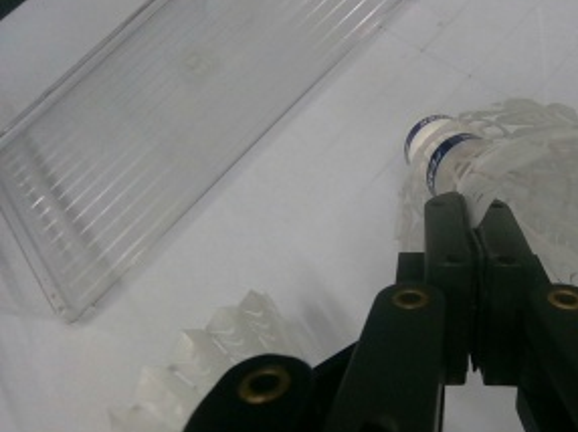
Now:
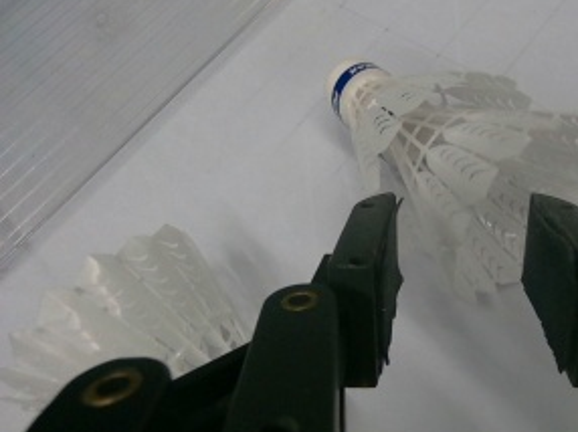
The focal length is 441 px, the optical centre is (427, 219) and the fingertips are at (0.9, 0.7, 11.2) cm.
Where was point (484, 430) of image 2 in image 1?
out of view
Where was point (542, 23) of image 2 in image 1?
out of view
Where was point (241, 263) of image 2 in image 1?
[316, 318]
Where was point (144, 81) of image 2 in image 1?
[230, 124]
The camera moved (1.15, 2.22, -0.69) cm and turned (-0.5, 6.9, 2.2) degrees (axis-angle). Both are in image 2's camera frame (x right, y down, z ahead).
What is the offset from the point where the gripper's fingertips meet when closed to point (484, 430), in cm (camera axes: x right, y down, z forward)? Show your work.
Same point in image 1: out of view, so can't triangulate
Estimated depth ≈ 13.7 cm
Right of the camera = (x - centre x) * depth / focal length = (484 - 427) * 13.7 / 441 = 1.8 cm
Down from the camera = (y - centre y) * depth / focal length = (430 - 219) * 13.7 / 441 = 6.6 cm
Offset = (right, down, depth) - fingertips = (1.8, 6.6, 13.7) - (0.9, 0.7, 11.2) = (0.9, 5.9, 2.5) cm
Between the fingers? no
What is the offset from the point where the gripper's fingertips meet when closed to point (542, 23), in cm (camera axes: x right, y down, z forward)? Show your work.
Same point in image 1: out of view, so can't triangulate
Estimated depth ≈ 19.1 cm
Right of the camera = (x - centre x) * depth / focal length = (542 - 427) * 19.1 / 441 = 5.0 cm
Down from the camera = (y - centre y) * depth / focal length = (23 - 219) * 19.1 / 441 = -8.5 cm
Offset = (right, down, depth) - fingertips = (5.0, -8.5, 19.1) - (0.9, 0.7, 11.2) = (4.1, -9.2, 7.9) cm
Between the fingers? no
